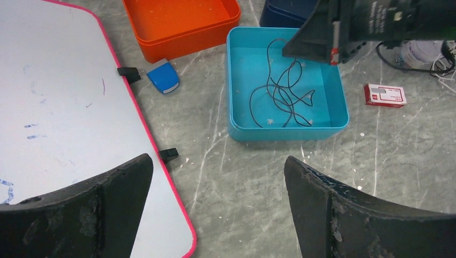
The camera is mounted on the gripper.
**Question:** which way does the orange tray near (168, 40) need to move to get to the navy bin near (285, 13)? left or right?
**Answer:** Right.

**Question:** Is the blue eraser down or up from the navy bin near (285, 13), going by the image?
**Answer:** Down.

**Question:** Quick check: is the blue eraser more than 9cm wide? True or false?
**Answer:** False.

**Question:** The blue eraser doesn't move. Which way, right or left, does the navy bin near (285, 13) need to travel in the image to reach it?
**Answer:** Left.

